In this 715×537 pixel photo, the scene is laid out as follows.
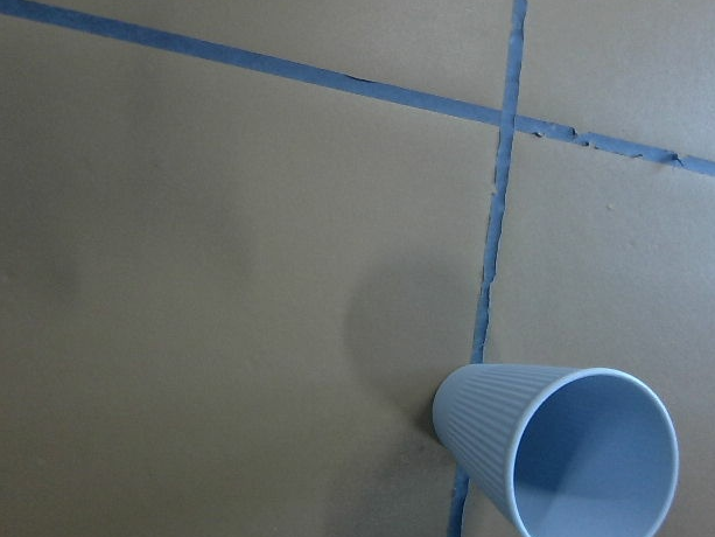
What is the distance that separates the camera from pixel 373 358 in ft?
1.014

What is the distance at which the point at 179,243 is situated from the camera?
0.929 feet

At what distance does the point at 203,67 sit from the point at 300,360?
166mm

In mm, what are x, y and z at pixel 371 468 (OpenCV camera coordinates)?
(8, 113, 307)

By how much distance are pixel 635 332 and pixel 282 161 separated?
0.820ft

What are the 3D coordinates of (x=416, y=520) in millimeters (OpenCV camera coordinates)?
(34, 145, 314)

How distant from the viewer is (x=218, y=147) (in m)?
0.289

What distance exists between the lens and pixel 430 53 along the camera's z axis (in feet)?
1.054

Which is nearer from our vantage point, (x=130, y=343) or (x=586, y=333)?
(x=130, y=343)

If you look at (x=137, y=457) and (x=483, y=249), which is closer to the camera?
(x=137, y=457)

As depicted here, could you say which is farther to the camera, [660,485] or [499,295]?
[499,295]

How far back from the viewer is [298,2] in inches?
11.88

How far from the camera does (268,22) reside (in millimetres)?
297

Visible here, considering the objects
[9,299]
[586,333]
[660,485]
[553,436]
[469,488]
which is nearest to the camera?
[660,485]

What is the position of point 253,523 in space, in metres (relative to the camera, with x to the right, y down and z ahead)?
(-0.056, 0.137, 0.290)

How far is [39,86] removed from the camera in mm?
267

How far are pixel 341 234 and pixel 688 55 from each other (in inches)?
10.83

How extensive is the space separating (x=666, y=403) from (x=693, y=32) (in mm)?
254

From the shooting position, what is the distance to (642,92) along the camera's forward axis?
1.178 feet

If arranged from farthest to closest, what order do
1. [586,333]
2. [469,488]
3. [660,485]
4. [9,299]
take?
[586,333]
[469,488]
[9,299]
[660,485]

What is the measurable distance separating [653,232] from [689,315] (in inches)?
2.45

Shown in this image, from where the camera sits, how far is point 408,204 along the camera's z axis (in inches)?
12.44

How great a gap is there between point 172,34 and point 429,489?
28.9cm
